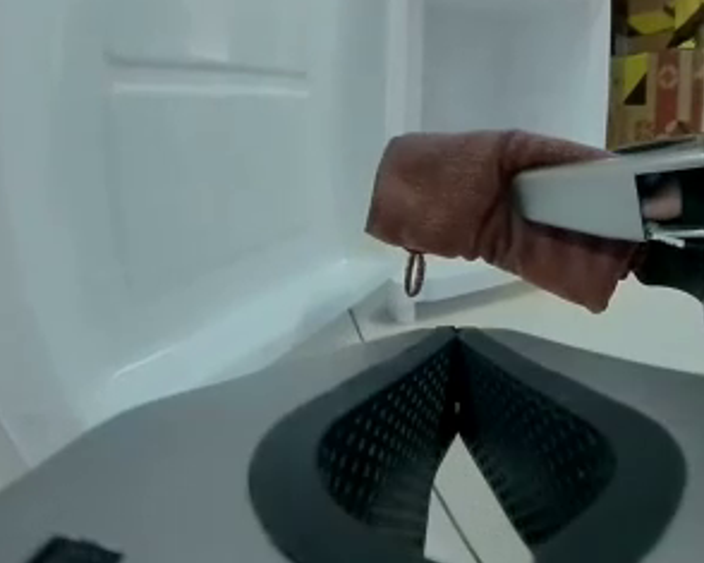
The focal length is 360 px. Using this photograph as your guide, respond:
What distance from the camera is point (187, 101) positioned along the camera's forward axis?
0.187 meters

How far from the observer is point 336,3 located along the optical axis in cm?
23.1

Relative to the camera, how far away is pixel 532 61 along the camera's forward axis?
395 mm

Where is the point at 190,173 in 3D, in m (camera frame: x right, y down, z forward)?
(-0.094, -0.055, 0.205)

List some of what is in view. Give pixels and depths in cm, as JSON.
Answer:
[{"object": "cloth", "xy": [472, 214], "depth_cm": 16.8}]

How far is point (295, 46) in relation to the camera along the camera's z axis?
0.734 ft

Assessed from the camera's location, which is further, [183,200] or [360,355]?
[183,200]

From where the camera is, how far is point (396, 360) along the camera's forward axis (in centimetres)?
9.8

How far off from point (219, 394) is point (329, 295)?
0.683 ft

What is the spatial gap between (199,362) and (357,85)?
0.227 meters

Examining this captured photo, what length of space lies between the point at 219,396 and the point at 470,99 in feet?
1.690

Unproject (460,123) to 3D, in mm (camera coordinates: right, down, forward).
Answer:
(155, -229, 481)

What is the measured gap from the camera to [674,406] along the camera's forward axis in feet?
0.186

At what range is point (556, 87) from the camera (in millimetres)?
373

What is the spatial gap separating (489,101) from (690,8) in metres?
0.459

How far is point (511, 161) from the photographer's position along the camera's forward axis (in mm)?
152

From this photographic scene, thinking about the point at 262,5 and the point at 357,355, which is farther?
the point at 262,5
